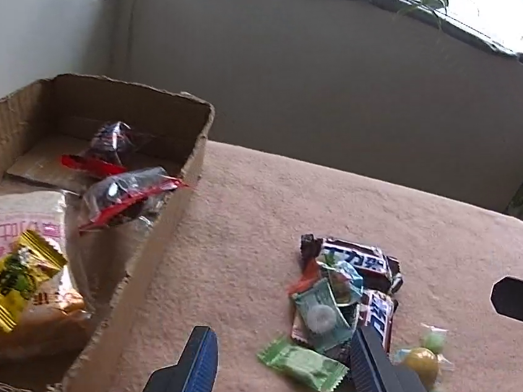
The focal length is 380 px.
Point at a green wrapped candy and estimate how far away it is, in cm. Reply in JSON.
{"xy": [301, 363], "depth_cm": 20.8}
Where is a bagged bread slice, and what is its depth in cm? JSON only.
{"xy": [44, 210], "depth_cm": 18.9}
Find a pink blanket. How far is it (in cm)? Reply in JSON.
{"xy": [478, 260], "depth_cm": 35.3}
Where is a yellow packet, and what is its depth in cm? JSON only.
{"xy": [17, 278], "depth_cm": 13.6}
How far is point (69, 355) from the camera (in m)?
0.164
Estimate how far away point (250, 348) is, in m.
0.214
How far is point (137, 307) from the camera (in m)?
0.199
